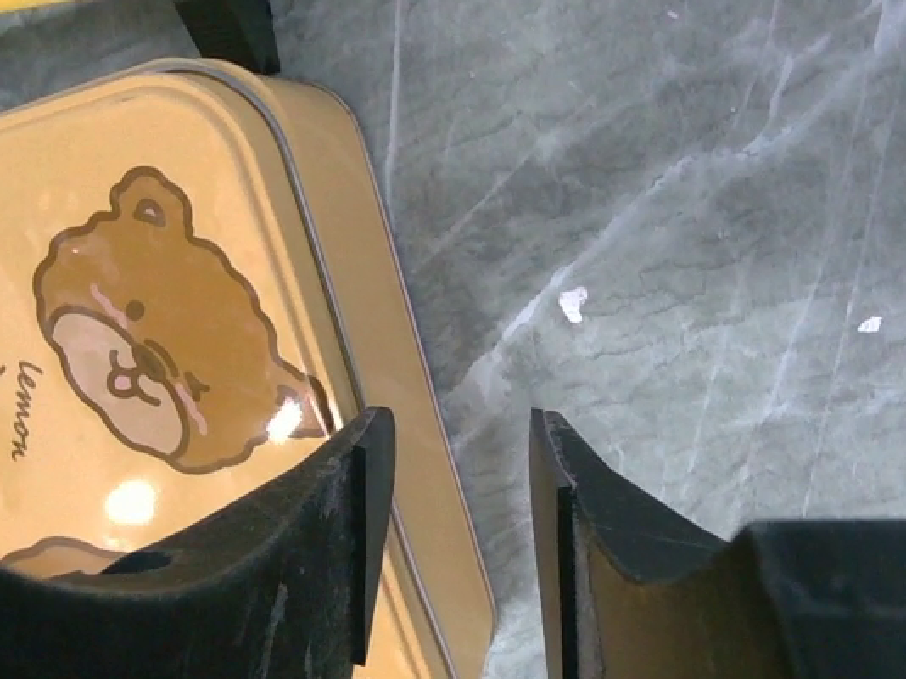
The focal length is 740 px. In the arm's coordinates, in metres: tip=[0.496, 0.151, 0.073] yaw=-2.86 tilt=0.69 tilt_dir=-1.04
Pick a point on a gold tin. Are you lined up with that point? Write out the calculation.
Gold tin: pixel (82, 309)
Spot straight below the gripper: (511, 357)
Offset right in the image ≈ -0.076 m
Offset up in the image ≈ 0.023 m
Image right, in the arm's axes = (cos(yaw), sin(yaw)) = (cos(-2.86), sin(-2.86)) = (-0.961, -0.278)
Image up, in the arm's axes = (-sin(yaw), cos(yaw)) = (0.278, -0.961)
Move = offset right · image right + offset up · image up = -0.076 · (-0.961, -0.278) + 0.023 · (0.278, -0.961) = (0.079, -0.001) m
Goal = tip + move = (0.496, 0.151) + (0.079, -0.001) = (0.575, 0.150) m
Length of the move = √(0.079² + (-0.001)²) = 0.079 m
Lined up (within 0.02 m)? 0.079 ≥ 0.02, so no
